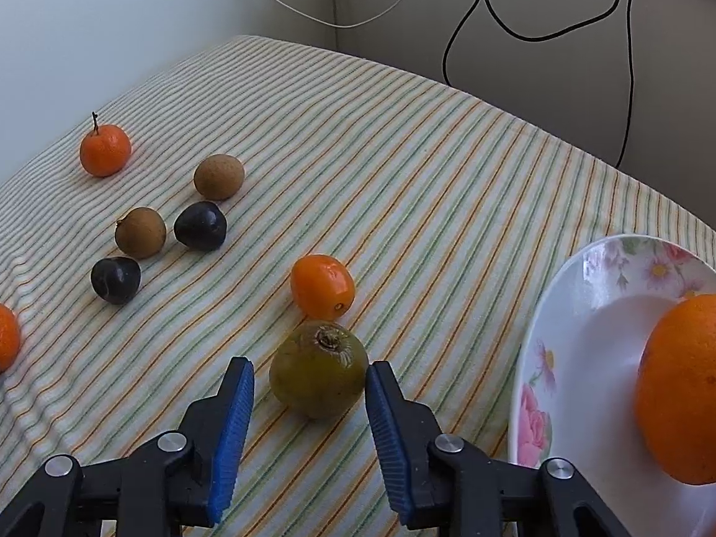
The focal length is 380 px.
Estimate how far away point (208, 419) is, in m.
0.084
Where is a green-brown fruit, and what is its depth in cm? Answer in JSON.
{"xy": [318, 368], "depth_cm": 11.1}
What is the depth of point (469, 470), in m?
0.065
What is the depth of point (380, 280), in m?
0.164
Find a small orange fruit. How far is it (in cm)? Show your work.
Location: (321, 283)
Endpoints: (291, 288), (354, 288)
Size in pixels = 354 − 291 = 63 px
Physical size ≈ 2.5 cm
Distance from the camera = focal length × physical size / size in pixels = 380 × 2.5 / 63 = 15.1 cm
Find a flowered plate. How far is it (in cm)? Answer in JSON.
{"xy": [597, 314], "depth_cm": 12.2}
